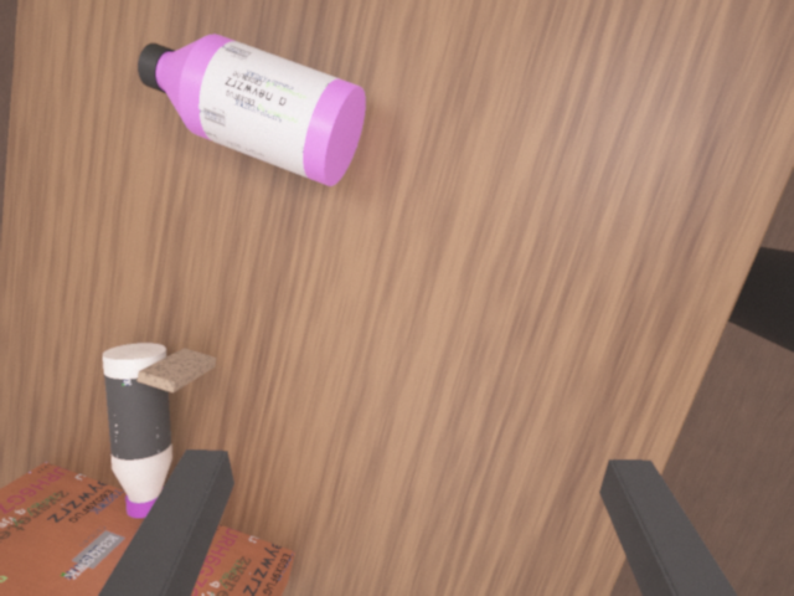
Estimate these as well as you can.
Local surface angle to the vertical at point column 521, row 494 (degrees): 90
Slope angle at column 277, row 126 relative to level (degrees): 15
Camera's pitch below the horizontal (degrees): 76
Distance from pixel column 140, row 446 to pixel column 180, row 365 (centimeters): 8
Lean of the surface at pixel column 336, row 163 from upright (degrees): 0
